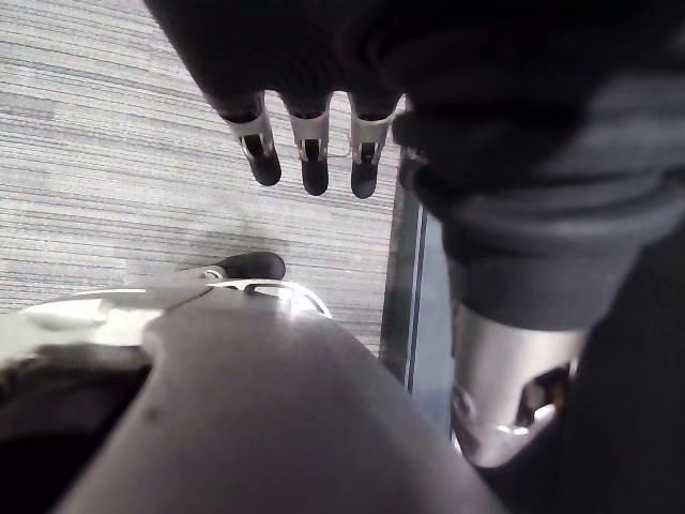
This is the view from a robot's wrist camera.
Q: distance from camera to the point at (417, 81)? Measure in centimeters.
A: Close to 6.0 centimetres.
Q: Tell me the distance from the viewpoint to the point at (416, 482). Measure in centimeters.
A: Somewhere near 8.2 centimetres.
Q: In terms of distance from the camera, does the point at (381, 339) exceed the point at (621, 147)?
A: Yes
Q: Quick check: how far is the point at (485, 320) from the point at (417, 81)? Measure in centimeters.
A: Looks like 5.4 centimetres.
